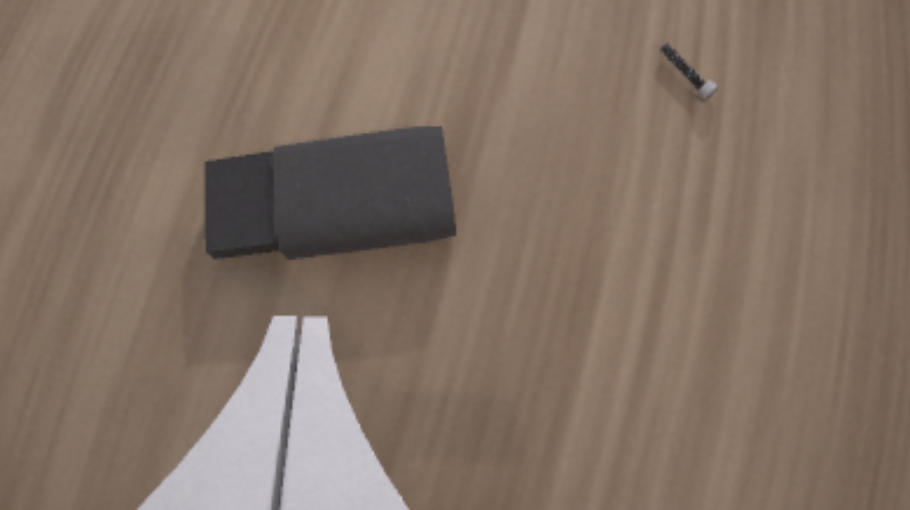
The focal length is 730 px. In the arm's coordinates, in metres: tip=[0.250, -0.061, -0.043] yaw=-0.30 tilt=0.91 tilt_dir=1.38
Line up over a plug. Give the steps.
Plug: at (331, 195)
Spot straight below the gripper: (346, 372)
Error right in the image ≈ -0.002 m
Error up in the image ≈ 0.035 m
Image right, in the arm's axes = (cos(yaw), sin(yaw)) = (cos(-0.30), sin(-0.30)) = (0.955, -0.296)
Image up, in the arm's axes = (-sin(yaw), cos(yaw)) = (0.296, 0.955)
Move = error right × image right + error up × image up = -0.002 × (0.955, -0.296) + 0.035 × (0.296, 0.955) = (0.008, 0.034) m
New position = tip + move = (0.250, -0.061) + (0.008, 0.034) = (0.258, -0.027) m
Length of the move = √(0.008² + 0.034²) = 0.035 m
Lined up to begin with (within 0.02 m)? 0.035 ≥ 0.02, so no
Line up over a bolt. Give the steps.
Bolt: at (691, 73)
Spot straight below the gripper: (346, 372)
Error right in the image ≈ 0.082 m
Error up in the image ≈ 0.068 m
Image right, in the arm's axes = (cos(yaw), sin(yaw)) = (cos(-0.30), sin(-0.30)) = (0.955, -0.296)
Image up, in the arm's axes = (-sin(yaw), cos(yaw)) = (0.296, 0.955)
Move = error right × image right + error up × image up = 0.082 × (0.955, -0.296) + 0.068 × (0.296, 0.955) = (0.098, 0.041) m
New position = tip + move = (0.250, -0.061) + (0.098, 0.041) = (0.348, -0.020) m
Length of the move = √(0.098² + 0.041²) = 0.106 m
Lined up to begin with (within 0.02 m)? 0.106 ≥ 0.02, so no
